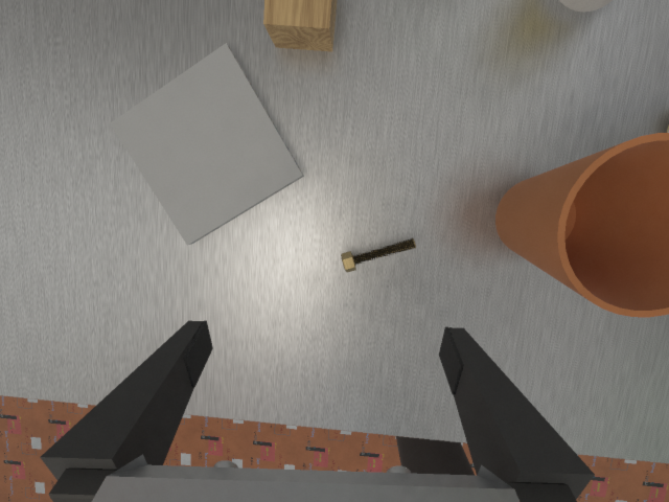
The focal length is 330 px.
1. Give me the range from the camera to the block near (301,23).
approx. 0.189 m
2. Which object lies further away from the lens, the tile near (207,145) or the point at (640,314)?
the tile near (207,145)
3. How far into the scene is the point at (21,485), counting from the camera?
approx. 1.122 m
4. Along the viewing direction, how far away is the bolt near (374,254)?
approx. 0.228 m
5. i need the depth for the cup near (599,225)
approx. 0.204 m
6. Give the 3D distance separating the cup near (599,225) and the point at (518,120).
approx. 0.083 m
